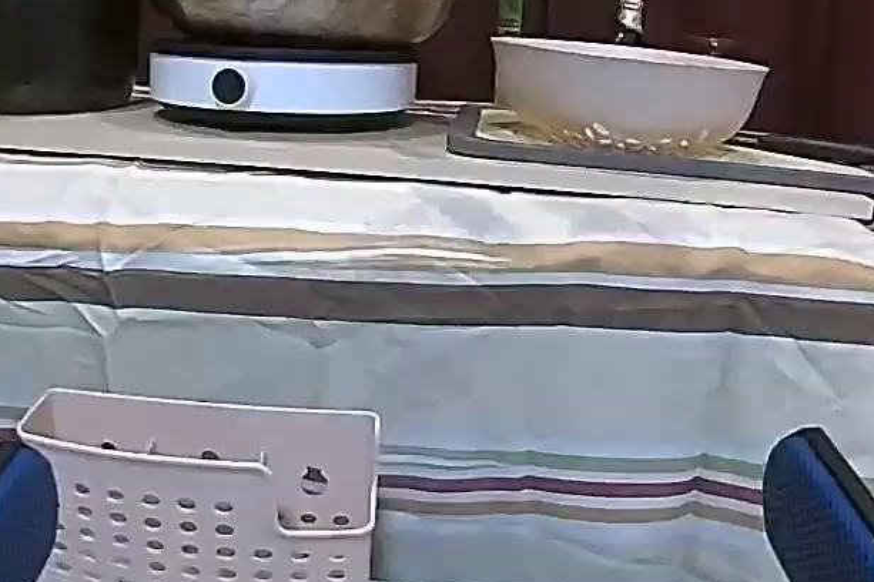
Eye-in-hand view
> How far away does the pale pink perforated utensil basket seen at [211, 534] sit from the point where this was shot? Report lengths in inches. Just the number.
16.0
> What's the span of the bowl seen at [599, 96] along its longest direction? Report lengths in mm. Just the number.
209
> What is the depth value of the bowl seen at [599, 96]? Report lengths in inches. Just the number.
25.0
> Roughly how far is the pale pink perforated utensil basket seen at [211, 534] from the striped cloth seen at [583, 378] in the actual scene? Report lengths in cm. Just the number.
28.5
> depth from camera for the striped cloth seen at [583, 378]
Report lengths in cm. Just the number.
58.4
